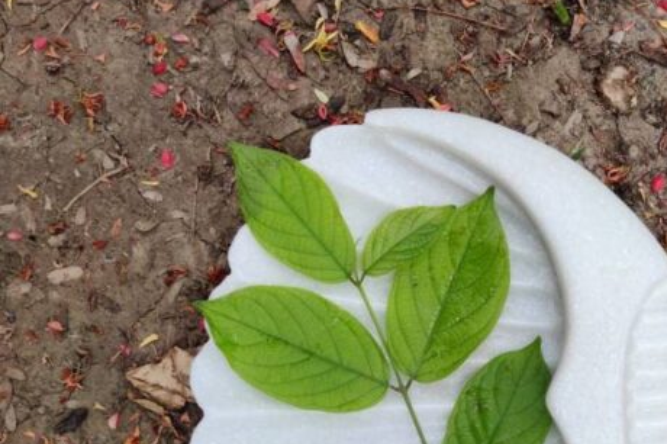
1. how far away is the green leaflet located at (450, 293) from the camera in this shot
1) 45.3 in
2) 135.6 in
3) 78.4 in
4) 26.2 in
4)
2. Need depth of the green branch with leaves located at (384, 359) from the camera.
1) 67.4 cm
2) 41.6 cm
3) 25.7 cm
1)
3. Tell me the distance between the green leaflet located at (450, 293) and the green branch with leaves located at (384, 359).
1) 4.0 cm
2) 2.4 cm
1)
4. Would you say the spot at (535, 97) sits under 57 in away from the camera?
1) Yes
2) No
1)
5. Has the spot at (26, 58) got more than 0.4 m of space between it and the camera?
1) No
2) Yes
2)
